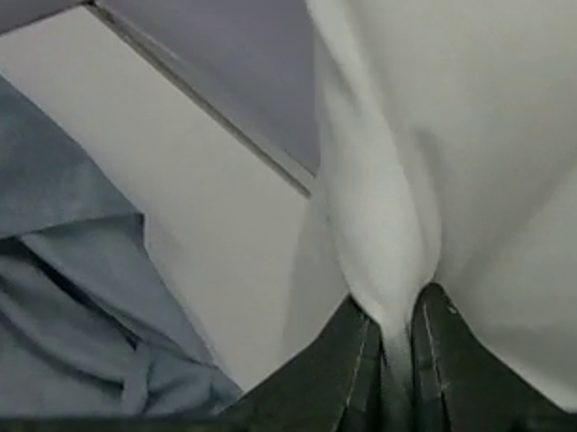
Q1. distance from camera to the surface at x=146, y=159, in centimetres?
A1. 86.7 cm

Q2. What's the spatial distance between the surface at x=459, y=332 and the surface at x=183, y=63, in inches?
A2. 34.5 in

